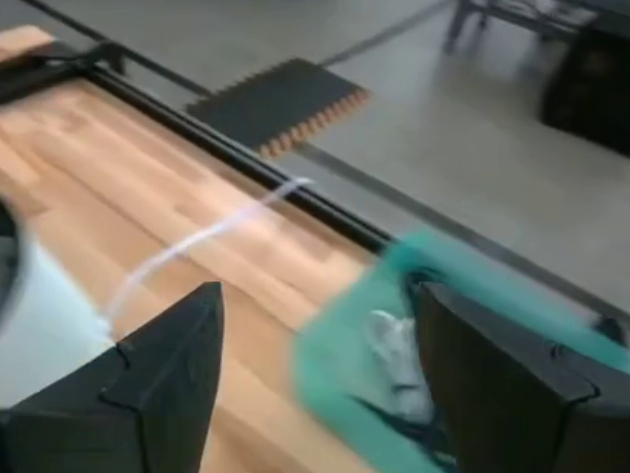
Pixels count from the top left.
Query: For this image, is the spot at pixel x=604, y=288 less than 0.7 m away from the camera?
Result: No.
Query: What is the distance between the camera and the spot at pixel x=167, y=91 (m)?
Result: About 2.30 m from the camera.
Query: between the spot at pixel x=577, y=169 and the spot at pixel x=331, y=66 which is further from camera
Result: The spot at pixel x=331, y=66 is deeper.
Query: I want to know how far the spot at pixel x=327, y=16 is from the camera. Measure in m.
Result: 3.19 m.
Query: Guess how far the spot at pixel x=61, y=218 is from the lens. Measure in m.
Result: Around 0.49 m.
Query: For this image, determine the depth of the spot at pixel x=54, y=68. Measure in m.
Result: Depth: 0.65 m.
